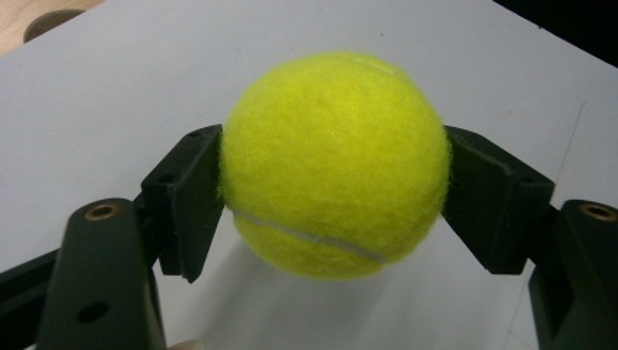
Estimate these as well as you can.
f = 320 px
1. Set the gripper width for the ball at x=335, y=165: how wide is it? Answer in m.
approximately 0.069 metres
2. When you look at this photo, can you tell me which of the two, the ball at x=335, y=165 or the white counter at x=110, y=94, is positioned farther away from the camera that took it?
the white counter
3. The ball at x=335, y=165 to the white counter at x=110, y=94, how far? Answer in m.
approximately 0.155 metres
